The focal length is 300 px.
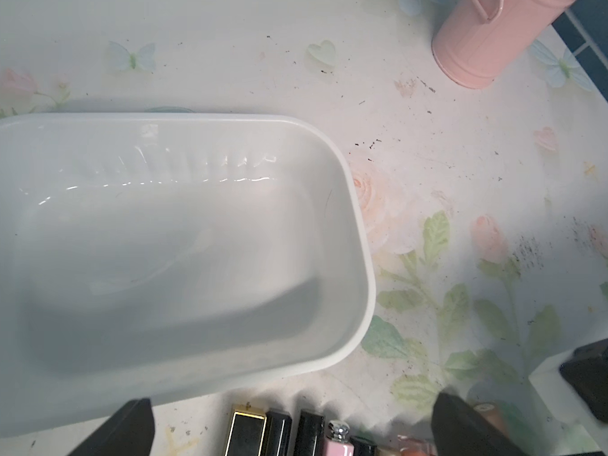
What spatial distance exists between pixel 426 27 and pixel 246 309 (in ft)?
1.306

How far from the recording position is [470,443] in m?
0.074

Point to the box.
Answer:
[355, 224]

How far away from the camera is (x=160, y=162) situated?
22.9cm

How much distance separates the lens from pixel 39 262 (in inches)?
8.04

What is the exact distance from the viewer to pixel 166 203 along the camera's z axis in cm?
24.0

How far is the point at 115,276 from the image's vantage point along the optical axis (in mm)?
214

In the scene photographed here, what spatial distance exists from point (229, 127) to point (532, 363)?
33.4 cm

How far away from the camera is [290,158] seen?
0.254 metres

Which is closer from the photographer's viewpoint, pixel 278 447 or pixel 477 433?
pixel 477 433

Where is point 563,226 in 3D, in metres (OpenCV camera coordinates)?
(0.292, -0.001, 0.352)

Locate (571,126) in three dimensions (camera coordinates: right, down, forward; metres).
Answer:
(0.351, -0.125, 0.412)

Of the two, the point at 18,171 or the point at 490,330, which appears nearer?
the point at 18,171

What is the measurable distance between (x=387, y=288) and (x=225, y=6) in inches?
12.74

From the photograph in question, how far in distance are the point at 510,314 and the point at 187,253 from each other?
0.305 metres

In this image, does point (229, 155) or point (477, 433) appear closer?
point (477, 433)

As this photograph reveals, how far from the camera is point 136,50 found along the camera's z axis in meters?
0.281

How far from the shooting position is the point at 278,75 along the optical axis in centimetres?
31.4
